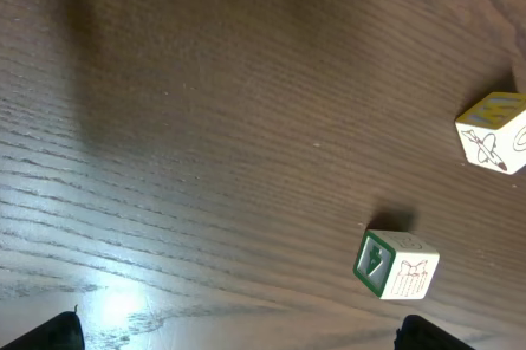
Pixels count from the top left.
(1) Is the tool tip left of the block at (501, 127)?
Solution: Yes.
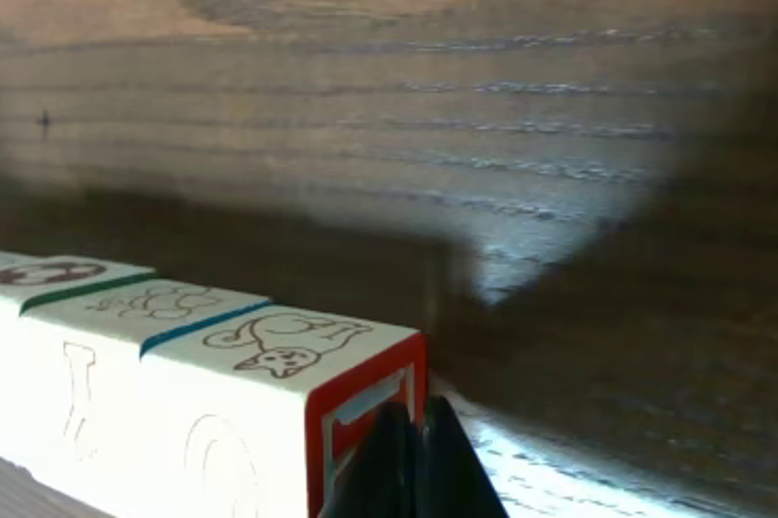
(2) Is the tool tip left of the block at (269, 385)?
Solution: No.
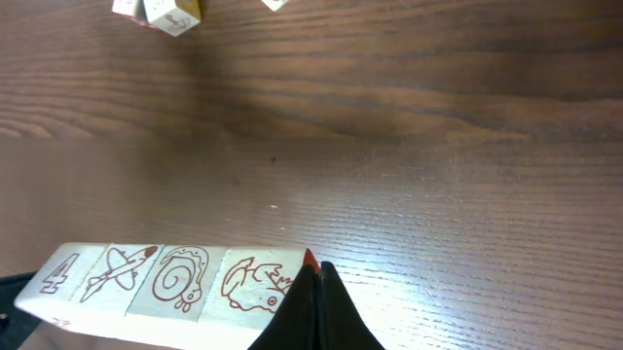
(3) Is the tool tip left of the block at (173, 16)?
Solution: No.
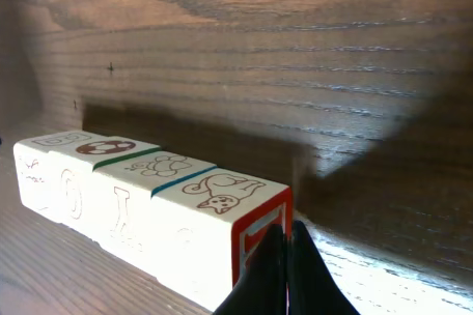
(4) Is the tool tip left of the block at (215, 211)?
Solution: No.
